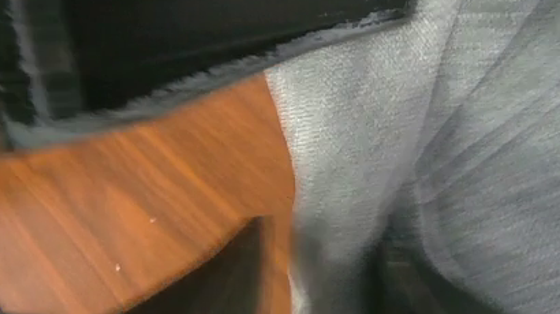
What lateral offset do the fingertips have to make up to be aligned with the cloth near (541, 133)? No need to be exact. Don't use digits. -> Right: fifty-two millimetres
